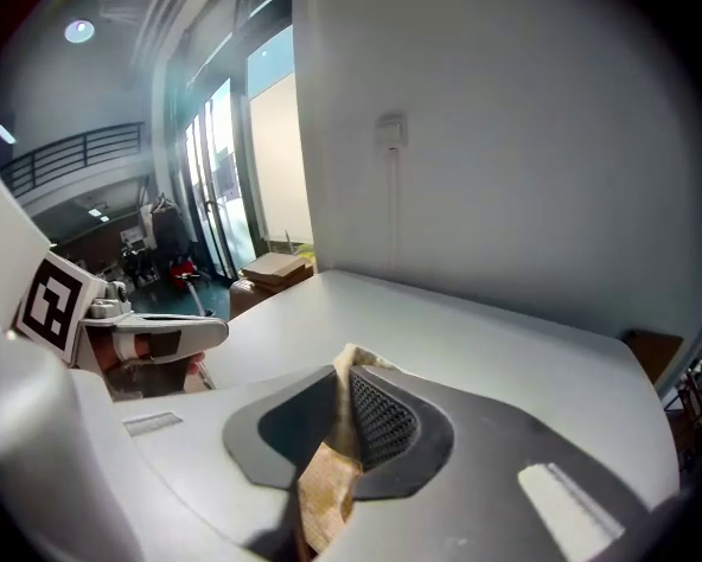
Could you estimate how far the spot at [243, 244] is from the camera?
about 64.1 in

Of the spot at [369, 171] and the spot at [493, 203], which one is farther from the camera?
the spot at [369, 171]

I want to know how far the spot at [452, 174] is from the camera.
about 17.6 in

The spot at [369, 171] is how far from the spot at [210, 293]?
about 94.7 in

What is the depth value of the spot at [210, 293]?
about 77.0 in

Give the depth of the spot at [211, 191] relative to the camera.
about 60.2 in

